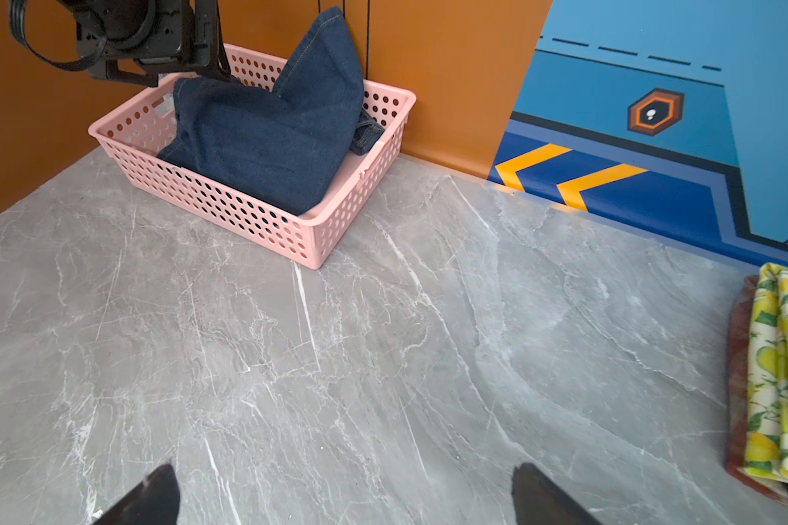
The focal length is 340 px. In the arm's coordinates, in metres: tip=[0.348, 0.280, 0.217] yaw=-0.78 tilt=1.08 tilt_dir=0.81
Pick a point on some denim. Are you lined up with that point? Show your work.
Denim: pixel (267, 142)
Spot straight below the gripper: (352, 520)
Gap right in the picture ≈ -0.102 m
Gap up in the picture ≈ 0.394 m
Picture right, in the arm's axes = (cos(yaw), sin(yaw)) = (cos(-0.78), sin(-0.78)) = (0.711, -0.703)
Picture up, in the arm's axes = (-sin(yaw), cos(yaw)) = (0.703, 0.711)
Move = gap right * picture right + gap up * picture up = -0.102 * (0.711, -0.703) + 0.394 * (0.703, 0.711) = (0.204, 0.352) m
Target = tip + move = (0.348, 0.280) + (0.204, 0.352) = (0.552, 0.632) m
Distance to move = sqrt(0.204^2 + 0.352^2) = 0.407 m
Lined up (within 0.02 m)? 0.407 >= 0.02, so no
